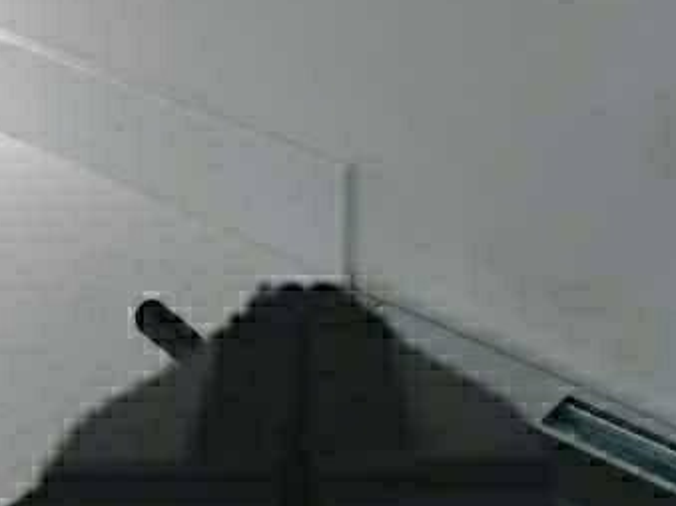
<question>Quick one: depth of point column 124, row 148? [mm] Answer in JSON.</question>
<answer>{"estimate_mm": 1116}</answer>
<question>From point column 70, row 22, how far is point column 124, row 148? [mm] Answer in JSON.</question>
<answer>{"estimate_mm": 116}</answer>
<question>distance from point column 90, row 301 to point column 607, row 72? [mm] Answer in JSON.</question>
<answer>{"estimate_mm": 427}</answer>
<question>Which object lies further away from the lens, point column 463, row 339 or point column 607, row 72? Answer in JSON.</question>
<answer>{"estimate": "point column 463, row 339"}</answer>
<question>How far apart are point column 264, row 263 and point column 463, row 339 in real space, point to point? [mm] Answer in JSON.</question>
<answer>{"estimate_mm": 177}</answer>
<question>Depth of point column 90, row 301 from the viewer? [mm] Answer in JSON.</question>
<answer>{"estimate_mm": 979}</answer>
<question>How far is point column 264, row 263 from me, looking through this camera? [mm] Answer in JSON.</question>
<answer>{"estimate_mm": 1031}</answer>
